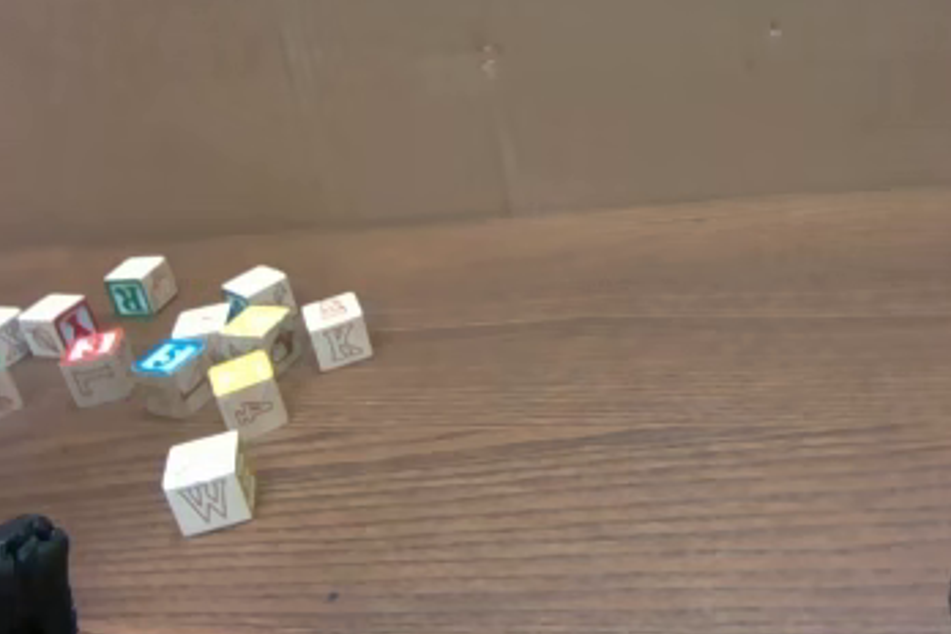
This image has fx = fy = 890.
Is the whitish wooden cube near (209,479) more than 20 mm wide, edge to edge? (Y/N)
Y

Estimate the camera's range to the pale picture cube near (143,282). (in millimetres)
Around 586 mm.

